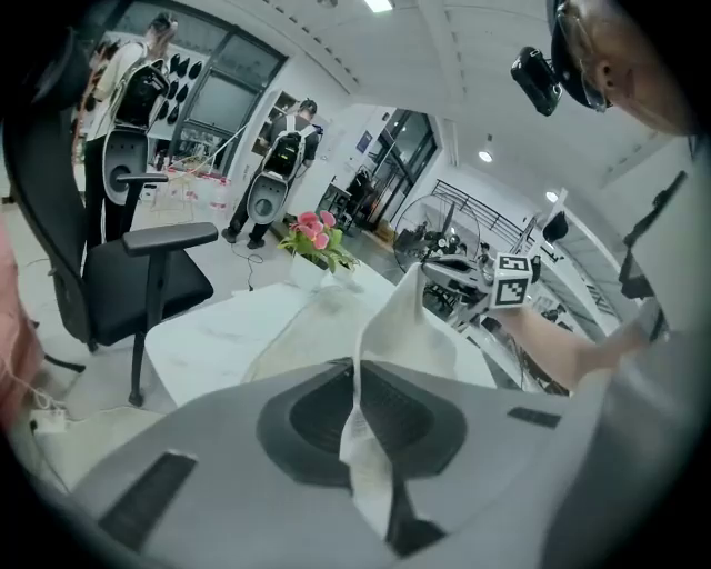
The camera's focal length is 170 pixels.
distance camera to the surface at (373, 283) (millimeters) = 591
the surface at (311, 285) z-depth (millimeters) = 328
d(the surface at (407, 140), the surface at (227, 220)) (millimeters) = 5343
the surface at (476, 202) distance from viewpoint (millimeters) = 5441
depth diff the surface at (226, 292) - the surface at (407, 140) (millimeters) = -3078
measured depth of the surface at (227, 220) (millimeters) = 1876
